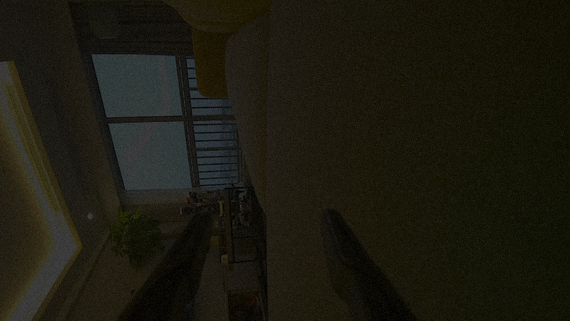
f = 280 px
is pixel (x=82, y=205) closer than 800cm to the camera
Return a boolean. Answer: true
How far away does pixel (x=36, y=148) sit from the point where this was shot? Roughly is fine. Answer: 266cm
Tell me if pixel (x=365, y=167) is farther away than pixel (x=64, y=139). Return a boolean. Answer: false
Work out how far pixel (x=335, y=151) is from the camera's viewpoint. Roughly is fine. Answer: 19cm
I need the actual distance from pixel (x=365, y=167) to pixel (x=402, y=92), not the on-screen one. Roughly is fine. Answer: 5cm
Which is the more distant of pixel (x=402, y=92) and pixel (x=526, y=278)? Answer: pixel (x=402, y=92)
